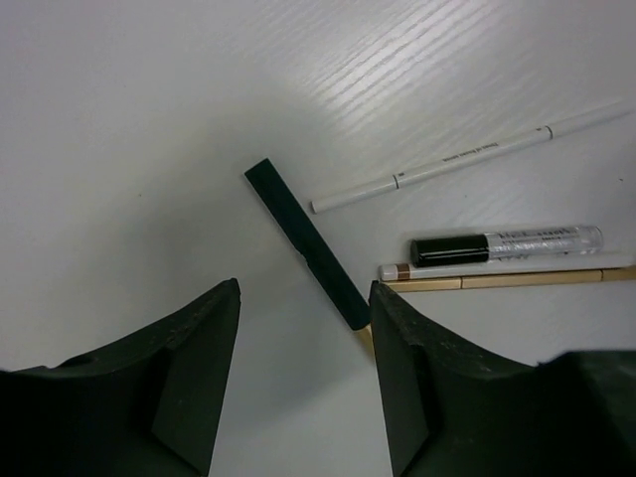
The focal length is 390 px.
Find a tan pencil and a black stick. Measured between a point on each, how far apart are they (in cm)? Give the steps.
Tan pencil: at (497, 281), depth ~ 19.6 cm
Black stick: at (308, 243), depth ~ 18.3 cm
Gap across the image ~ 9.7 cm
Depth gap = 19.6 - 18.3 = 1.3 cm
Straight-line distance = sqrt(gap across the image**2 + depth gap**2) = sqrt(9.7**2 + 1.3**2) = 9.8 cm
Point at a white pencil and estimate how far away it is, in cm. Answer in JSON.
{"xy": [467, 155], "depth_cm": 18.0}
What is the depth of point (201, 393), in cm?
10.4
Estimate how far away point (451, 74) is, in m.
0.17
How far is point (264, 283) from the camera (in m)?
0.19
